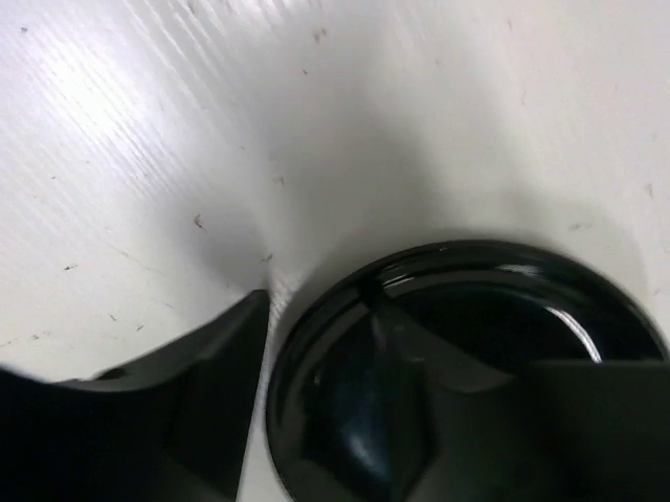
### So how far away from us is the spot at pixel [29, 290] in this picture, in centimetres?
It's 14.3 centimetres away.

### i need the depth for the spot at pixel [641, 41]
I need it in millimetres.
Estimated at 119 millimetres.

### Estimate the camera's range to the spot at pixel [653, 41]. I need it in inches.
The spot at pixel [653, 41] sits about 4.7 inches away.

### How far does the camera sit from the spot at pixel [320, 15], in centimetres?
About 11.1 centimetres from the camera.

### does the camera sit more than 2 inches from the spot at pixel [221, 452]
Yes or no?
Yes

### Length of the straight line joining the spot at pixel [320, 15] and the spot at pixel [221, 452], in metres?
Around 0.115 metres, point to point.

